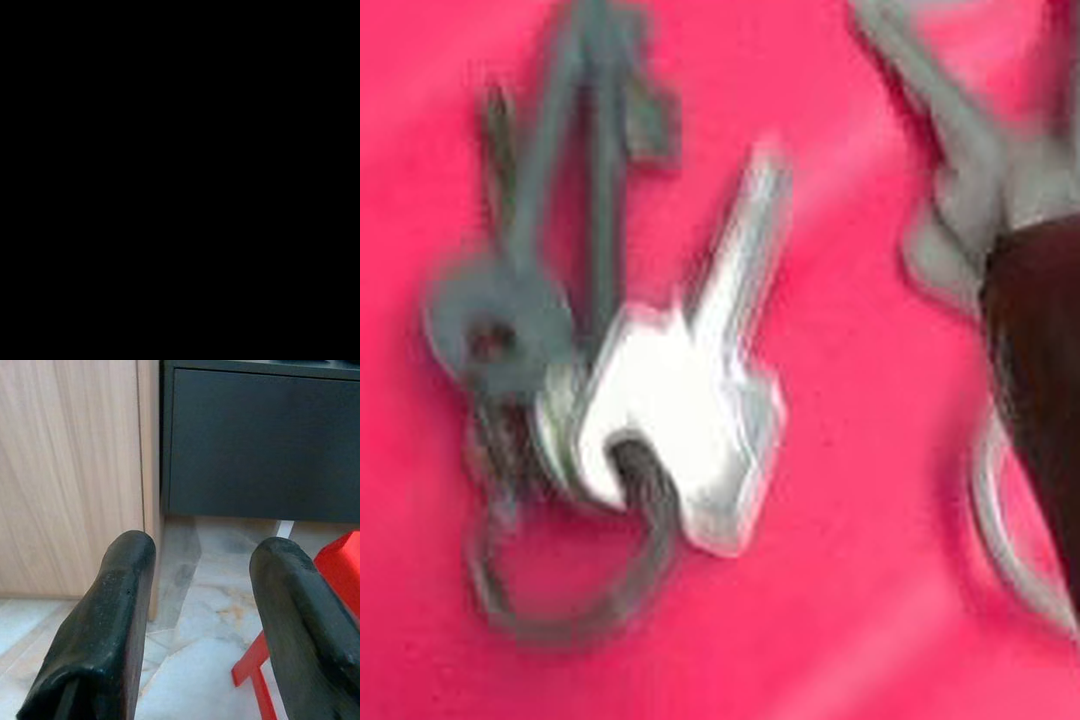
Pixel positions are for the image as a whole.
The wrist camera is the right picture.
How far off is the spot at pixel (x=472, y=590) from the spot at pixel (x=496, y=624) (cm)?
They're about 0.6 cm apart.
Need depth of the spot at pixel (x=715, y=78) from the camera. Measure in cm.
Roughly 19.2 cm from the viewpoint.
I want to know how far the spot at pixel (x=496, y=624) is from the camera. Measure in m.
It's about 0.160 m away.
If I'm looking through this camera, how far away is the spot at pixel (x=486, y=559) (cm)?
Roughly 16.4 cm from the viewpoint.
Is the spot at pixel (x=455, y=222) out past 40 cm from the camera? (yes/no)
no
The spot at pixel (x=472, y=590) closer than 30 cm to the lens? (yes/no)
yes
